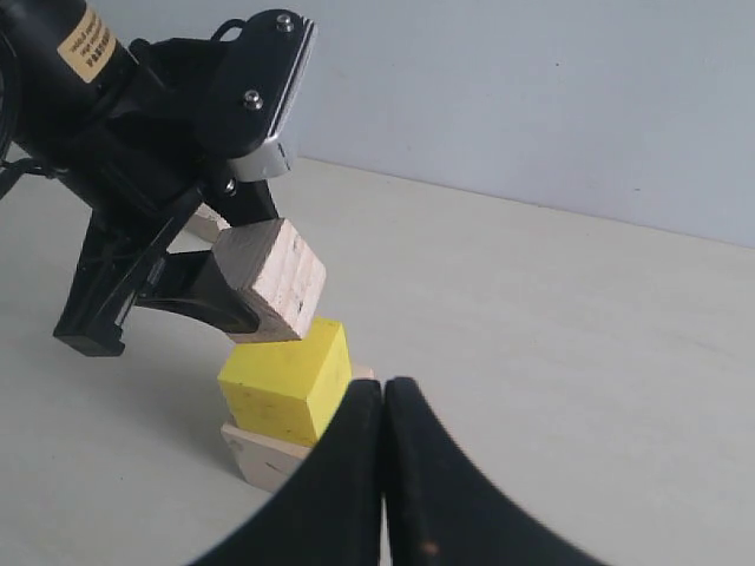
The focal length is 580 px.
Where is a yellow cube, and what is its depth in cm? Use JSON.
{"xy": [284, 388], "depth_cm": 33.9}
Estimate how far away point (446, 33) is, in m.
0.57
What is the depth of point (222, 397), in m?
0.51
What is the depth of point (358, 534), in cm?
6.6
